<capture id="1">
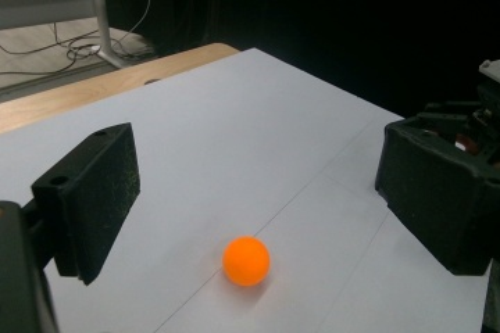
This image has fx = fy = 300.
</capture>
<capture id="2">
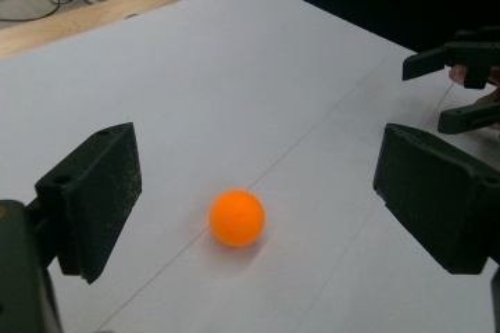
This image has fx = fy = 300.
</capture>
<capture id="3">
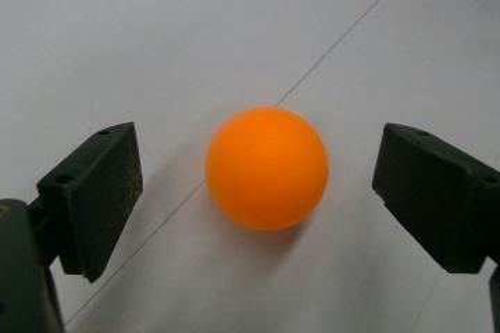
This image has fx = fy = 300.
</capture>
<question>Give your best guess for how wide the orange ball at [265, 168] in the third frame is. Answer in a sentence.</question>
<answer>A gripper closing on the orange ball at [265, 168] in the third frame needs an opening of about 37 mm.</answer>
